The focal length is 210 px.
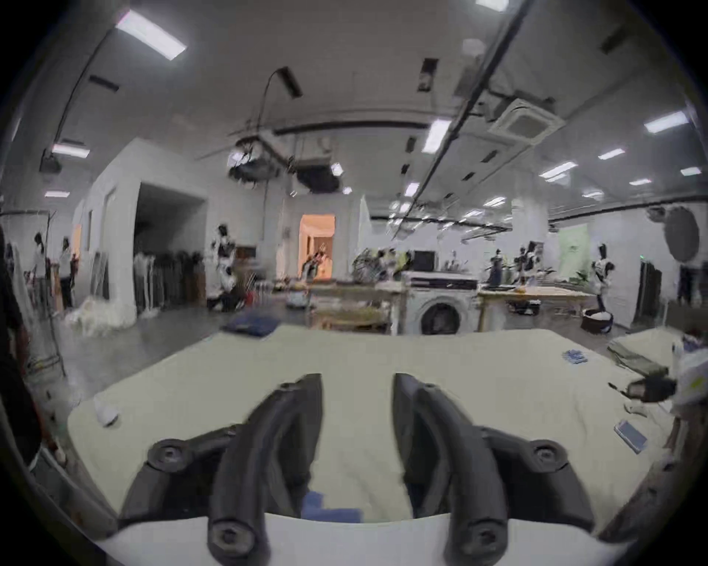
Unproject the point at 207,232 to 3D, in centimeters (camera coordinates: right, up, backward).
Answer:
(-342.8, 119.3, -406.1)

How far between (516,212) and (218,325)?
8.486 metres

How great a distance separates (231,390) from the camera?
1.663 feet

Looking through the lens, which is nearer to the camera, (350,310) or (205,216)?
(350,310)

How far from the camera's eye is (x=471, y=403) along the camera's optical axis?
493 millimetres

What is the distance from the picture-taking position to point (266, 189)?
585.7cm

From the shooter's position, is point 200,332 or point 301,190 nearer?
point 200,332

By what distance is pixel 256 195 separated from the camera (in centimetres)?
578.3

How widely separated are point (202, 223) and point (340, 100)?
473.6 cm

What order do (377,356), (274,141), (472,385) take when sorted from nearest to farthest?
(472,385)
(377,356)
(274,141)

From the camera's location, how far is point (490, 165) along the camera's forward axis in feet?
21.812

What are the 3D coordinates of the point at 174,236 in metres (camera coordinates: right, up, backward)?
(-4.676, 1.231, -4.072)

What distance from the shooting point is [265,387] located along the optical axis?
55.7cm

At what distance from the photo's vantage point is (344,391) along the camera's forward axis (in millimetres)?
586

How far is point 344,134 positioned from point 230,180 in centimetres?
406.1

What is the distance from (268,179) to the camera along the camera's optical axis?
5.677 meters

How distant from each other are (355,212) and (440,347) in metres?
6.118

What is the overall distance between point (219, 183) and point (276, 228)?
2.202 meters

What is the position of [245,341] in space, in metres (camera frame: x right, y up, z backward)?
(-0.497, -0.265, -0.859)

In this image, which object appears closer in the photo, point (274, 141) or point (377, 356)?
point (377, 356)

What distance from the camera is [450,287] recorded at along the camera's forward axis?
5.086ft

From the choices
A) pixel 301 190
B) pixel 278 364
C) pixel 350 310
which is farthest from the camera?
pixel 301 190

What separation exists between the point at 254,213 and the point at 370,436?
671.3cm
